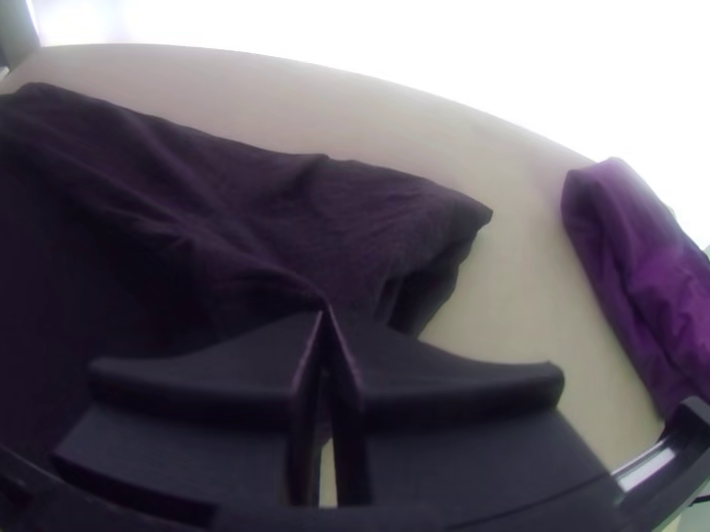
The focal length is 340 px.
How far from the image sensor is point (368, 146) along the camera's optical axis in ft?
0.895

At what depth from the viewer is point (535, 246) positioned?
0.794 ft

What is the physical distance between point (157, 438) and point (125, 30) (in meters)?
0.795

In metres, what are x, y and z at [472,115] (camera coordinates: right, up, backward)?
(0.126, 0.153, -0.314)

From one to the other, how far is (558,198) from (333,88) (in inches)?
9.77

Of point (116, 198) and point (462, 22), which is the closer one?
point (116, 198)

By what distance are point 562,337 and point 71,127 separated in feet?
1.417

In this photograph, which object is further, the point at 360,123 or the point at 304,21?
the point at 304,21

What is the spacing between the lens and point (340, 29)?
38.7 cm

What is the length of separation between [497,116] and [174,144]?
31.8 cm

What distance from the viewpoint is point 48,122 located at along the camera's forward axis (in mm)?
198

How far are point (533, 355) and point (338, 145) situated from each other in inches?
8.71

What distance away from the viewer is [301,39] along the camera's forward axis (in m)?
0.392

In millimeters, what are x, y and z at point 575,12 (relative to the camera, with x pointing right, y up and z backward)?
(283, 295, -259)

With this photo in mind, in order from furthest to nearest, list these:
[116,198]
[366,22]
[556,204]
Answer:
[366,22] > [556,204] > [116,198]

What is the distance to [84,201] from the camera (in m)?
0.183

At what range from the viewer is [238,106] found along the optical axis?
11.23 inches

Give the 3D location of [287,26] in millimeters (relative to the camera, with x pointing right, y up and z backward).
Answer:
(-94, 349, -398)

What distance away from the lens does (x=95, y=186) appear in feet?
0.600

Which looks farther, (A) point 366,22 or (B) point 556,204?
(A) point 366,22

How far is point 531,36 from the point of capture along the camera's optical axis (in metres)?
0.314

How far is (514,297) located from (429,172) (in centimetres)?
12.0

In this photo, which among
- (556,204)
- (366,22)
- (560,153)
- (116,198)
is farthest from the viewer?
(366,22)
